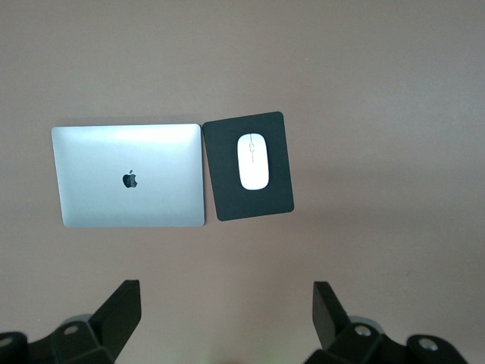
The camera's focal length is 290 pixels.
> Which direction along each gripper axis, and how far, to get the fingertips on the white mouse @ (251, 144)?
Right by 2.3 centimetres, up by 10.6 centimetres, forward by 42.7 centimetres
